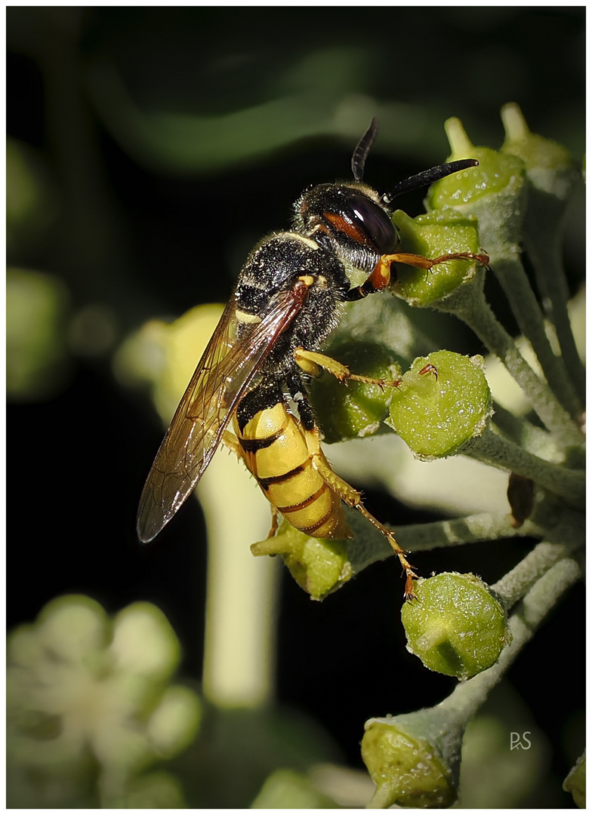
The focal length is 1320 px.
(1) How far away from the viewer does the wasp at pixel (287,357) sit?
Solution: about 5.1 centimeters
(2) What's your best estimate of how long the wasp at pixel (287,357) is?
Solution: about 1.8 centimeters
